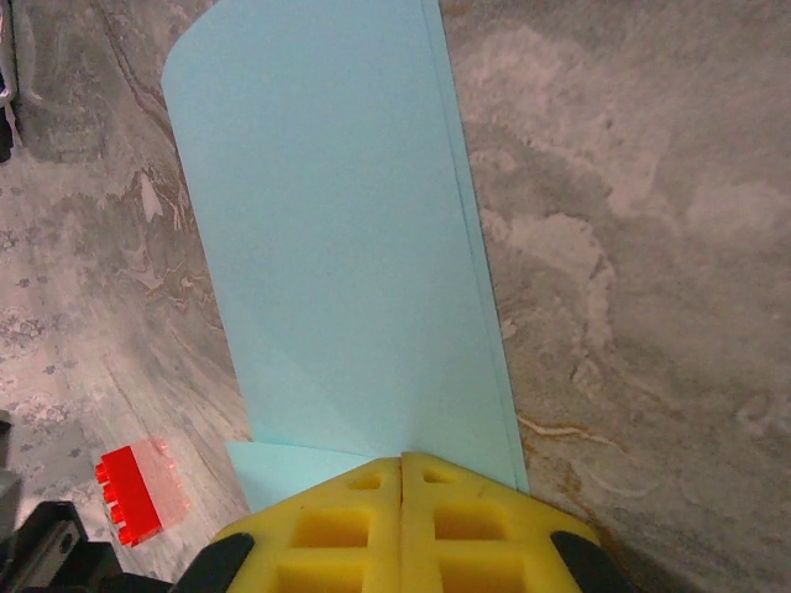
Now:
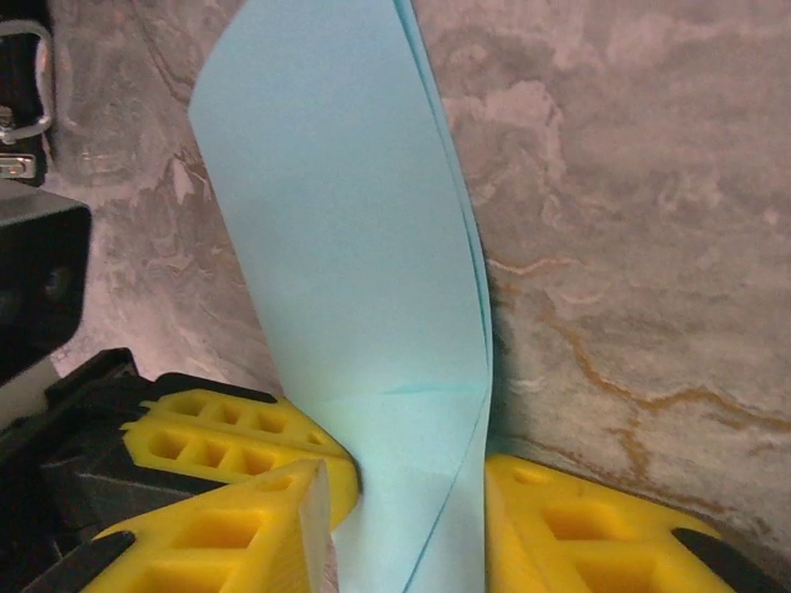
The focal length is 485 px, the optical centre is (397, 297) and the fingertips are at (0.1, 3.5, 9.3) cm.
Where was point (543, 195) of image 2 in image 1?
[578, 357]
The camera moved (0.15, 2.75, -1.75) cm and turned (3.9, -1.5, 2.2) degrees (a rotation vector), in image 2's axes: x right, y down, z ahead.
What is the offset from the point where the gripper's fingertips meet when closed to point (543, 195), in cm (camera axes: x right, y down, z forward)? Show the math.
In image 1: (578, 357)
Lens distortion: small
With the camera's turn undone = (578, 357) rotated by (-3.9, 1.5, -2.2) degrees = (597, 384)
Disparity in y = 384 - 195 = 189 px
Pixels from centre = 384 - 297 = 87 px
Depth = (focal length * move down - pixels from centre * move ahead) / disparity = (485 * 2.75 - 87 * (-1.75)) / 189 = (1333.75 - (-152.25)) / 189 = 1486 / 189 = 7.9 cm
Right of the camera = (x - centre x) * depth / focal length = (543 - 397) * 7.9 / 485 = 2.4 cm
Down from the camera = (y - centre y) * depth / focal length = (195 - 297) * 7.9 / 485 = -1.7 cm
From the fingertips = (right, down, depth) - fingertips = (2.4, -1.7, 7.9) - (0.1, 3.5, 9.3) = (2.3, -5.2, -1.4) cm
Between the fingers? no
